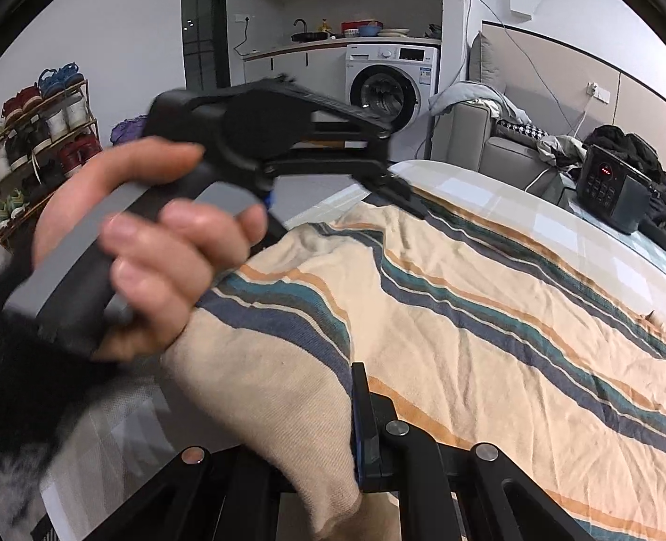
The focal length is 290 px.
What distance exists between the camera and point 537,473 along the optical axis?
91mm

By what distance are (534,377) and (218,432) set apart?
18.1cm

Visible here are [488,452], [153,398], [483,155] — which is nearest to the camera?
[488,452]

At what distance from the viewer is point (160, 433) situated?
0.118 meters

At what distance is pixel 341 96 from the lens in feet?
6.906

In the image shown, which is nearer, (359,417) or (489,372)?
(359,417)

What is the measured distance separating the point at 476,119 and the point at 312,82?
1.595 meters

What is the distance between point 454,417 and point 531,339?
0.085 meters

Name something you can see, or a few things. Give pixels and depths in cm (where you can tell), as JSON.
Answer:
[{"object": "kitchen counter", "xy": [332, 45]}, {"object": "rack", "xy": [66, 139]}, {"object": "washing machine", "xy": [388, 84], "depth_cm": 171.5}, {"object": "sofa", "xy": [513, 157], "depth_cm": 126.7}]

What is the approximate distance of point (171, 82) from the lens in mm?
1473

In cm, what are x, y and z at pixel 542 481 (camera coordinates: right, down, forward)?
(10.7, 10.2, 8.6)

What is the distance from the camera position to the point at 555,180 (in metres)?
1.014

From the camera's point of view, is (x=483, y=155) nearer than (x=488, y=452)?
No

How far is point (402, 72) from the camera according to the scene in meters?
1.564

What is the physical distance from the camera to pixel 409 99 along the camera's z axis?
1.634 m

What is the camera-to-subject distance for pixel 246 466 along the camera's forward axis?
0.058m

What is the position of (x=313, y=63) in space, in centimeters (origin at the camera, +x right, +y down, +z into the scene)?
(-17.4, -186.8, 210.4)

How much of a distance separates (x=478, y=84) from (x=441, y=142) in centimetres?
46.6
